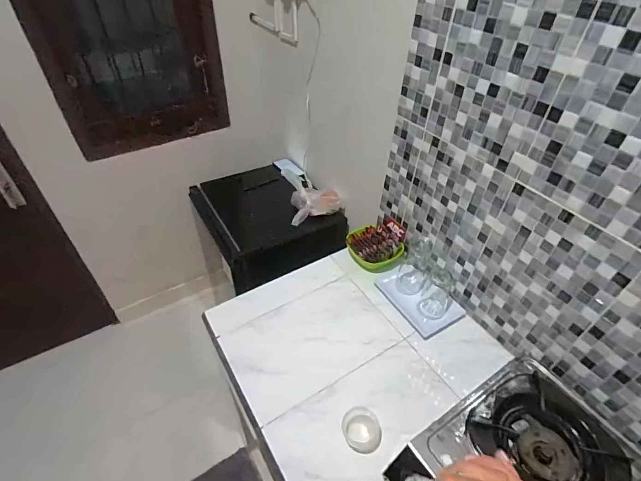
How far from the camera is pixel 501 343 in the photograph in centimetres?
88.5

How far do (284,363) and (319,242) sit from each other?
1.664 ft

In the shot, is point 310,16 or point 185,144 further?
point 185,144

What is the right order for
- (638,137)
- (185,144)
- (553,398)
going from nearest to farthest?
(638,137)
(553,398)
(185,144)

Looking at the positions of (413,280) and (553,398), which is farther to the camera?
(413,280)

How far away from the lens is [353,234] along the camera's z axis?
3.449ft

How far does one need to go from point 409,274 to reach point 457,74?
1.698ft

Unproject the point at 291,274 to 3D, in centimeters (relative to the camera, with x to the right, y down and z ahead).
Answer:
(-8.3, 9.9, 103.2)

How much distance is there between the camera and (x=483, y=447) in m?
0.606

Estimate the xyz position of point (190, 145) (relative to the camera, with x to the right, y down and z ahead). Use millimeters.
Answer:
(-558, -407, 1546)

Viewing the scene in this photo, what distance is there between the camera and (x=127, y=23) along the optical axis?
1.215 m

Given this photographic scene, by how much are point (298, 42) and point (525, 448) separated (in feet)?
4.005

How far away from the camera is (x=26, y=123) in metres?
1.132

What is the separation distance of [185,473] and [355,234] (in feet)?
3.669

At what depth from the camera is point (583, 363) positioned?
714 mm

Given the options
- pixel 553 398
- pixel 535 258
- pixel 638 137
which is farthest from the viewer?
pixel 535 258

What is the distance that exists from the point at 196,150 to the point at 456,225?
117.6 centimetres

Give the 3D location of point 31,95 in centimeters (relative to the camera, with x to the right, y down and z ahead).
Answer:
(-89.6, -44.9, 111.6)

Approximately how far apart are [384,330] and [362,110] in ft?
2.500

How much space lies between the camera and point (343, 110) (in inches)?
49.14

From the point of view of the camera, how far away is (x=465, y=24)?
2.201 feet

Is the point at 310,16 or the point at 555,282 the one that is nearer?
the point at 555,282

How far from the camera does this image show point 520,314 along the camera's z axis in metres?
0.803
